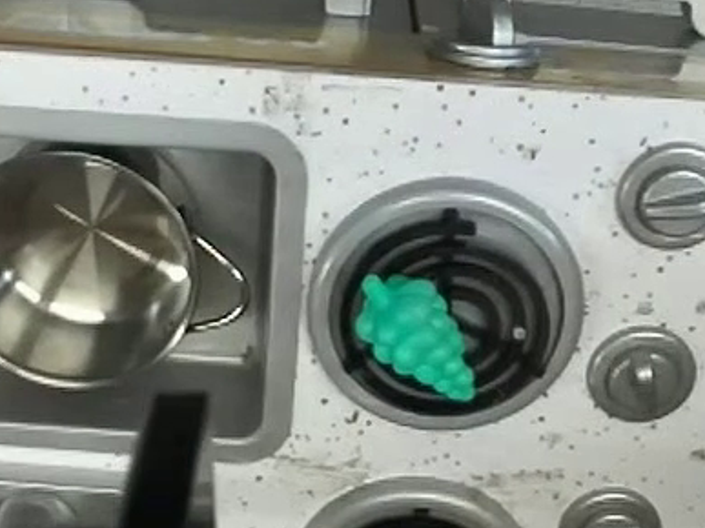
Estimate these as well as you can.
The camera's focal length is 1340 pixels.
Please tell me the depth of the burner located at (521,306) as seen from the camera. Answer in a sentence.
In this image, the depth of the burner located at (521,306) is roughly 632 millimetres.
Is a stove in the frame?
Yes
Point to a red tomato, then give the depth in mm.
I can't find the red tomato in this picture.
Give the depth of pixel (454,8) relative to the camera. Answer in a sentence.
Seen from the camera, pixel (454,8) lies at a depth of 745 millimetres.
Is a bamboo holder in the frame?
No
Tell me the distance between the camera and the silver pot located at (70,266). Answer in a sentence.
The distance between the lens and the silver pot located at (70,266) is 698 millimetres.
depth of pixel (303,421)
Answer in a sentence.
The depth of pixel (303,421) is 685 millimetres.
